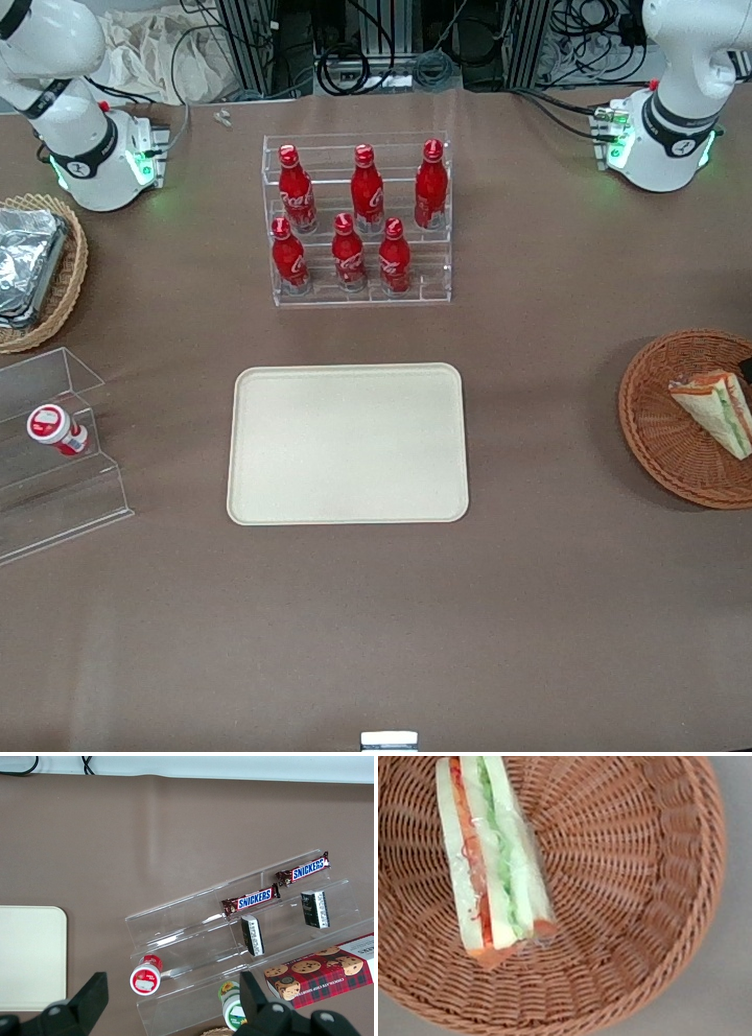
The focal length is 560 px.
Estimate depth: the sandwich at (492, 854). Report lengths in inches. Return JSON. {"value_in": 13.8}
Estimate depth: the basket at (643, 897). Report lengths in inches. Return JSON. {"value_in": 17.2}
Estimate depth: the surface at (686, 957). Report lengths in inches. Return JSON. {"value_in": 15.9}
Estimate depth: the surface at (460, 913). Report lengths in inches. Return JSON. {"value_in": 13.2}
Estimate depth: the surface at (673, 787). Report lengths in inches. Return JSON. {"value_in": 15.1}
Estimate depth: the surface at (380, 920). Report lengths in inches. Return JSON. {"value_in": 17.4}
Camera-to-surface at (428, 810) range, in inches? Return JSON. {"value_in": 16.6}
